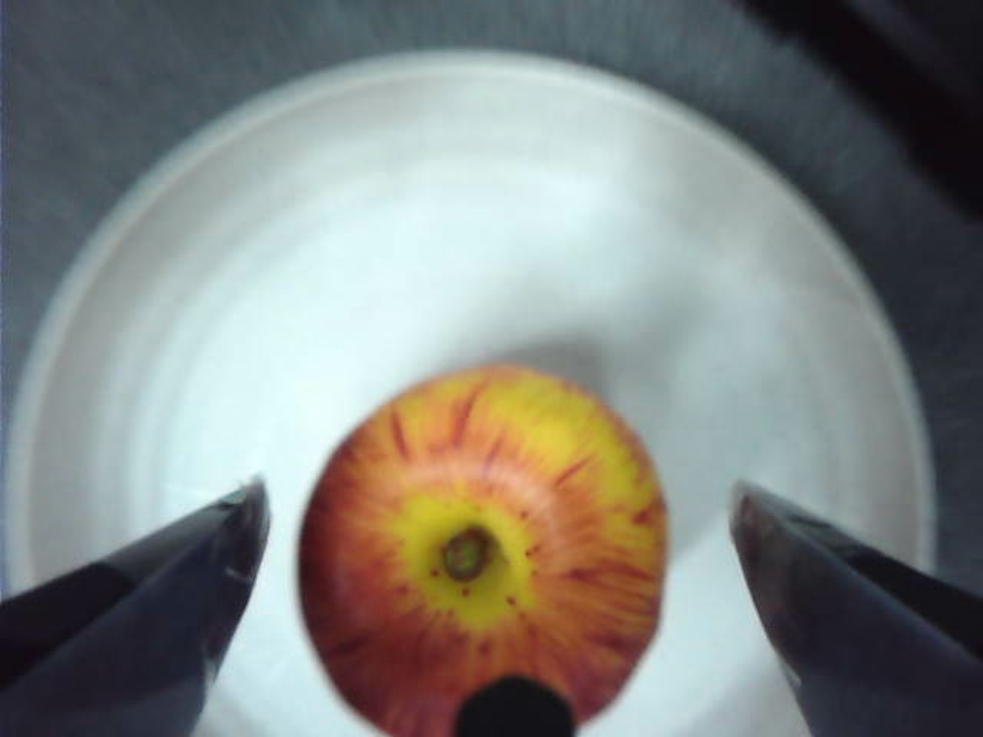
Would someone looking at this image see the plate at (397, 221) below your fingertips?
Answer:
no
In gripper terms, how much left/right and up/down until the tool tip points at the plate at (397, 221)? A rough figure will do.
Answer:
left: 3 cm; up: 4 cm
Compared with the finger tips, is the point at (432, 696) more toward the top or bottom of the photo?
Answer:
bottom
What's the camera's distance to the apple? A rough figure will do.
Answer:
11 cm
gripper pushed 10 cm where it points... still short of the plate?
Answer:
no
